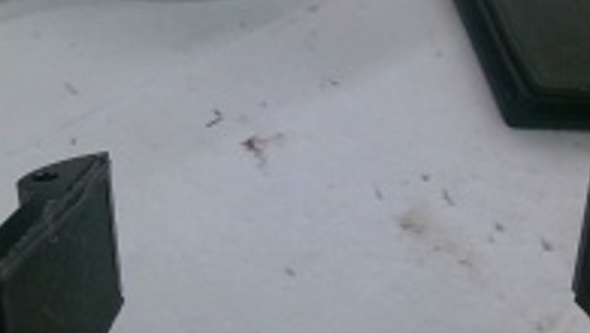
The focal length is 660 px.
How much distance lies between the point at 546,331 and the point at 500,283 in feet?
0.054

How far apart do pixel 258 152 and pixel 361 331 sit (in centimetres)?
6.2

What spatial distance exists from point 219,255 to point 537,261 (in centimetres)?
8.7

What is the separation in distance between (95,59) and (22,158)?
0.152 ft

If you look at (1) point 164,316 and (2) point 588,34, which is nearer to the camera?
(1) point 164,316

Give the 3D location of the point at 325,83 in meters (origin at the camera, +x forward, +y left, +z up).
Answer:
(0.218, -0.010, 0.027)

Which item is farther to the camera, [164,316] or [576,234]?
[576,234]

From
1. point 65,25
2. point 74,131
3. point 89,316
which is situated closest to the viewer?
point 89,316

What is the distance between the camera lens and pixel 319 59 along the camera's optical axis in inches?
8.88

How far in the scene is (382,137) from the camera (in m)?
0.204

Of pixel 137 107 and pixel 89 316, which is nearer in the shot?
pixel 89 316

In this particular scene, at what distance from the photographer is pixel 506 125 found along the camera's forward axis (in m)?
0.218

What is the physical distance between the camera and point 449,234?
0.182 metres

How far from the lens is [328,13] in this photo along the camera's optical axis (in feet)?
0.803

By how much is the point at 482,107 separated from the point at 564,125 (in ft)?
0.088

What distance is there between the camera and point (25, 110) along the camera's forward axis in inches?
7.43

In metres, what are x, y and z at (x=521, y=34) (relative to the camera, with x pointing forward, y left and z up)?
(0.223, -0.076, 0.044)

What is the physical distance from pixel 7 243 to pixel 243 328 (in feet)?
0.282

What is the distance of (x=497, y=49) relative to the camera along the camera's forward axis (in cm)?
22.6

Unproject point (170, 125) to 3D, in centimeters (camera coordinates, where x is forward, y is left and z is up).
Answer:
(19.4, 3.6, 1.2)

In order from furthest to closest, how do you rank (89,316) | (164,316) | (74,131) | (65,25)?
(65,25) → (74,131) → (164,316) → (89,316)

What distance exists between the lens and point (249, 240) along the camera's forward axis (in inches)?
6.71

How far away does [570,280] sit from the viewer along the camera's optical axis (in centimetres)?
17.7
